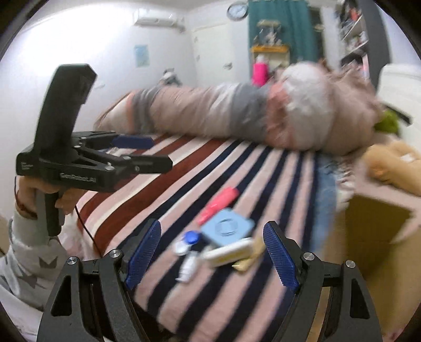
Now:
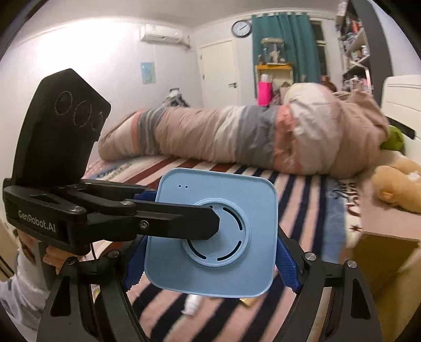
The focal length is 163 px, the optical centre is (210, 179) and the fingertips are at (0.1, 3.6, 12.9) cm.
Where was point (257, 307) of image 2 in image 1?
[252, 274]
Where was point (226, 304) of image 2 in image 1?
[221, 269]
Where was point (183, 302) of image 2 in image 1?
[178, 269]
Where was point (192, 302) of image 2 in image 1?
[188, 268]
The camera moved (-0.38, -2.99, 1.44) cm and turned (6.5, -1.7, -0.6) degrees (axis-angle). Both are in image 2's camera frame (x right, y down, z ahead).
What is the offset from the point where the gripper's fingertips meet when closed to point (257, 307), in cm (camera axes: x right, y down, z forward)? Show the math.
Same point in image 1: (252, 274)
Lens distortion: too large to triangulate
Depth ≈ 21.0 cm
Right of the camera ≈ 8.4 cm
Down from the camera ≈ 22.5 cm
From the fingertips = (right, down, depth) − fingertips = (8.4, 22.5, 21.0) − (0.1, 3.6, 12.9) = (8.3, 18.9, 8.1) cm
Between the fingers? no
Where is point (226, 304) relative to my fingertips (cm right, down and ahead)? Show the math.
Same point in image 1: (221, 269)
Lens distortion: too large to triangulate
Depth ≈ 22.5 cm
Right of the camera ≈ 3.0 cm
Down from the camera ≈ 22.3 cm
From the fingertips = (right, down, depth) − fingertips = (3.0, 22.3, 22.5) − (0.1, 3.6, 12.9) = (2.9, 18.7, 9.6) cm
Between the fingers? no
